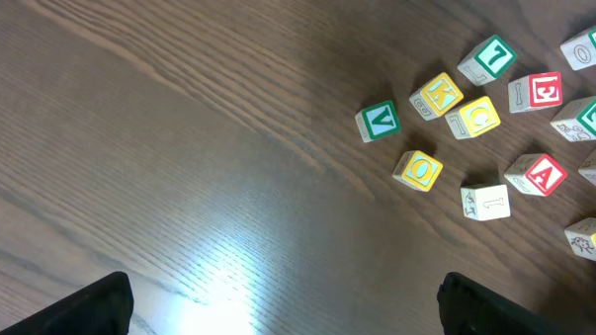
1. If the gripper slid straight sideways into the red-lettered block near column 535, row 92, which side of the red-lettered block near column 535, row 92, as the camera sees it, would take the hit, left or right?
left
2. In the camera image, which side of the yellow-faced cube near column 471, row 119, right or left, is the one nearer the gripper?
left
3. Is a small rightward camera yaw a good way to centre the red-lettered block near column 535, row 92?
yes
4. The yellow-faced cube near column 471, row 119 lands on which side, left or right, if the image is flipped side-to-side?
left
